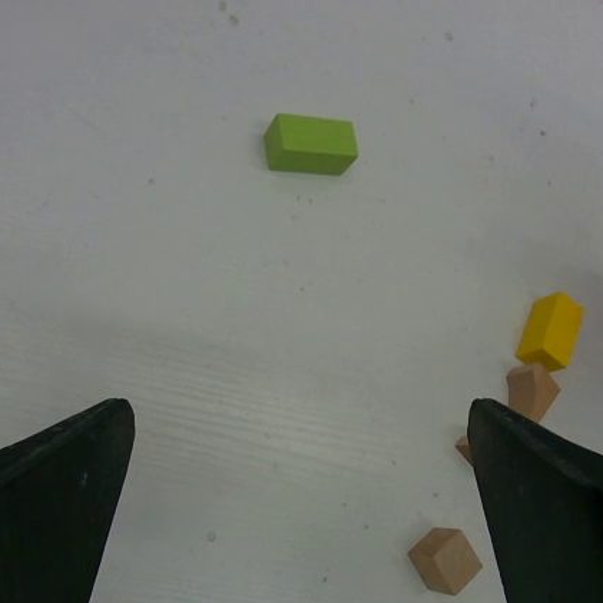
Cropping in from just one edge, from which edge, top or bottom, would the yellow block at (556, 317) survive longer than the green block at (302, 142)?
top

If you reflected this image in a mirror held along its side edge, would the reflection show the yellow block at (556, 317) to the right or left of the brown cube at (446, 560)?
left

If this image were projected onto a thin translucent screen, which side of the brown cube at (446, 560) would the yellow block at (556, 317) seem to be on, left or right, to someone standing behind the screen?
left

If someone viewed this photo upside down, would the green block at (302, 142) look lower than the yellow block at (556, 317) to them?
yes

